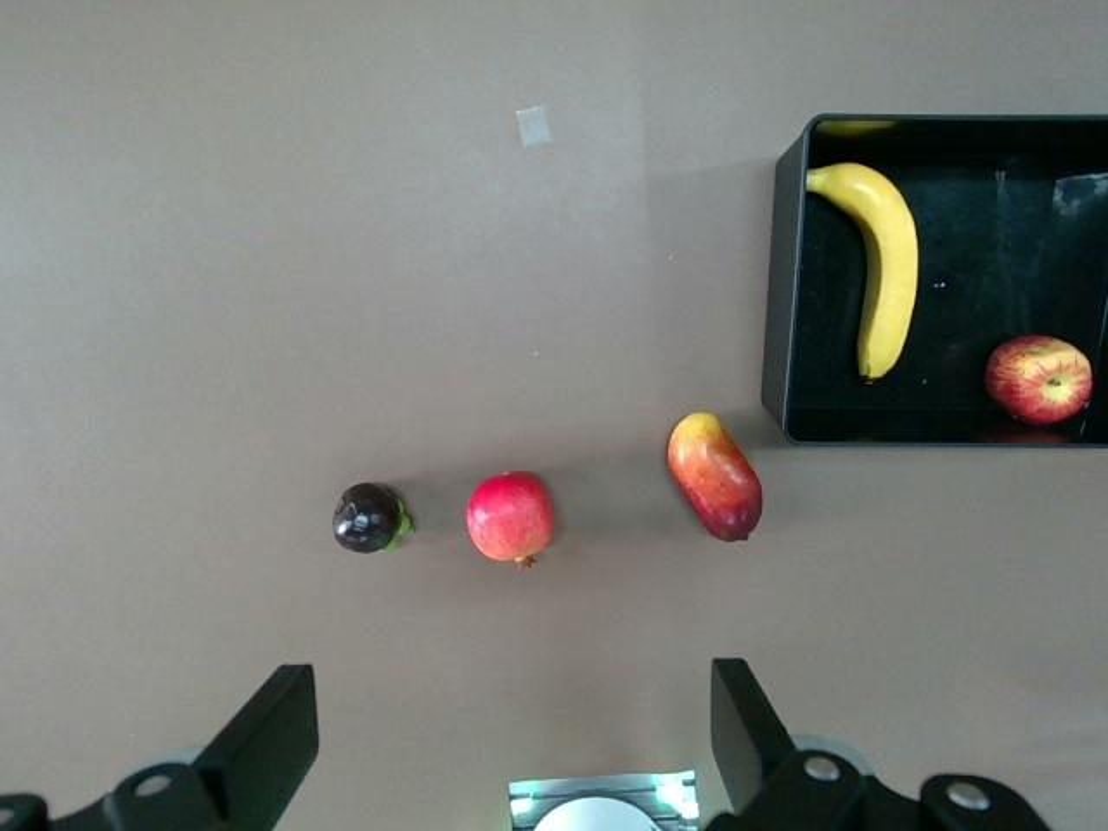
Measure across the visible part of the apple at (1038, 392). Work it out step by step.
Actual span ≈ 7.6 cm
Endpoints: (1038, 334), (1038, 425)
Span in pixels = 425 - 334 = 91 px
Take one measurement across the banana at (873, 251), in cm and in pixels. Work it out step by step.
Actual span ≈ 16.0 cm
Endpoints: (849, 164), (901, 349)
Span in pixels = sqrt((901 - 849)^2 + (349 - 164)^2) = 192 px
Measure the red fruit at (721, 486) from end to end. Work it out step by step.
Actual span ≈ 11.2 cm
Endpoints: (682, 420), (749, 532)
Span in pixels = sqrt((749 - 682)^2 + (532 - 420)^2) = 131 px
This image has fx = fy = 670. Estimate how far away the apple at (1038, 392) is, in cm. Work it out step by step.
Depth = focal length * actual span / span in pixels = 670 * 7.6 / 91 = 56.0 cm
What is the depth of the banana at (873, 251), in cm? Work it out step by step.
Depth = focal length * actual span / span in pixels = 670 * 16.0 / 192 = 55.8 cm
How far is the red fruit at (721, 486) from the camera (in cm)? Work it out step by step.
Depth = focal length * actual span / span in pixels = 670 * 11.2 / 131 = 57.3 cm
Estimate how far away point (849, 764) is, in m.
0.105
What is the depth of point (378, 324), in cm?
60.4
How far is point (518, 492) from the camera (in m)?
0.579
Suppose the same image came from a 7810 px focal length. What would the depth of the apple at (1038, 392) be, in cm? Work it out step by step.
Depth = focal length * actual span / span in pixels = 7810 * 7.6 / 91 = 652.3 cm
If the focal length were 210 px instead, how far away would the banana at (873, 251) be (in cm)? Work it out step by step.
Depth = focal length * actual span / span in pixels = 210 * 16.0 / 192 = 17.5 cm
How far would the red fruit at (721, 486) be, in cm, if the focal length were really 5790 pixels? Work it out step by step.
Depth = focal length * actual span / span in pixels = 5790 * 11.2 / 131 = 495.0 cm
